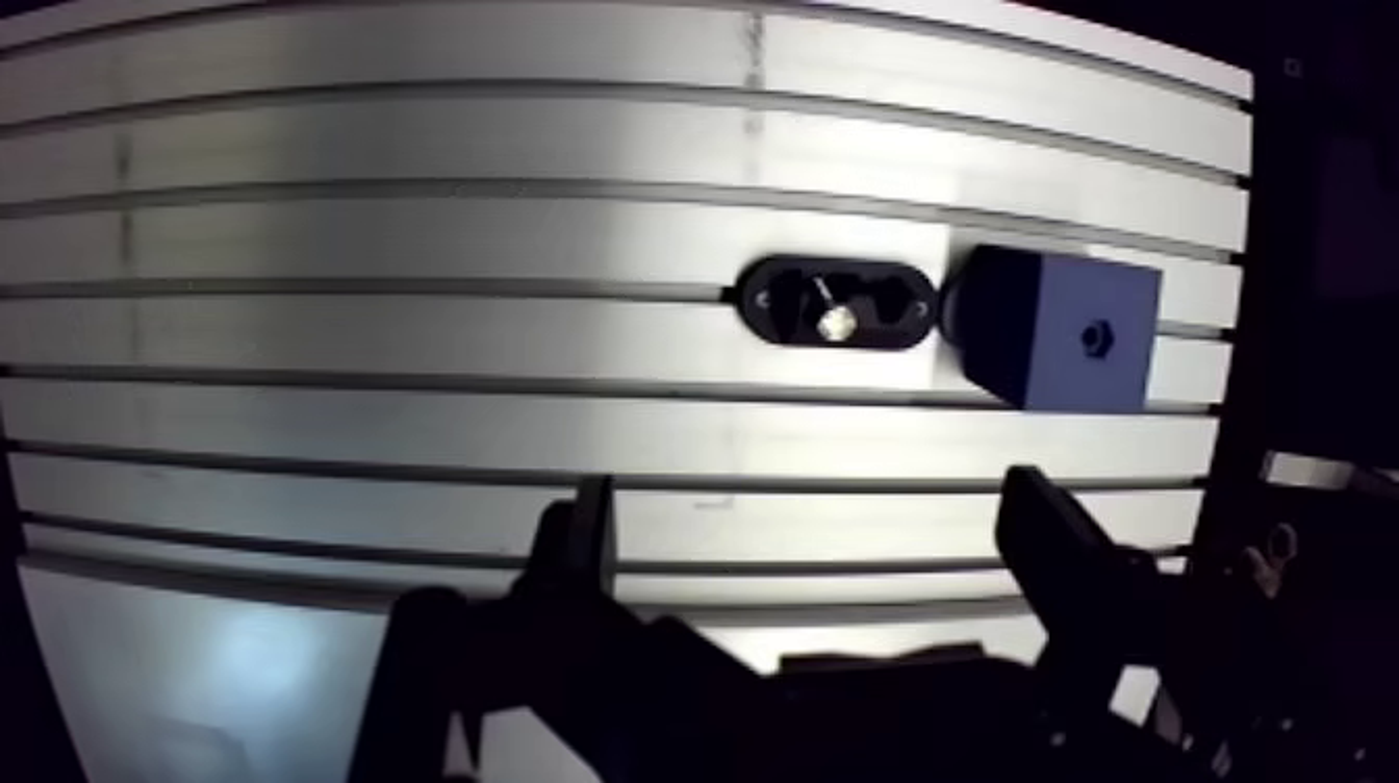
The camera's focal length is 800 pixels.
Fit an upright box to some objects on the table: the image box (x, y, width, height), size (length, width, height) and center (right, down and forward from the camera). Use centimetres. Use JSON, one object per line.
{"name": "blue block", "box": [943, 246, 217, 166], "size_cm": [9.1, 7.2, 7.1], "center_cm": [17.7, -3.6, 38.2]}

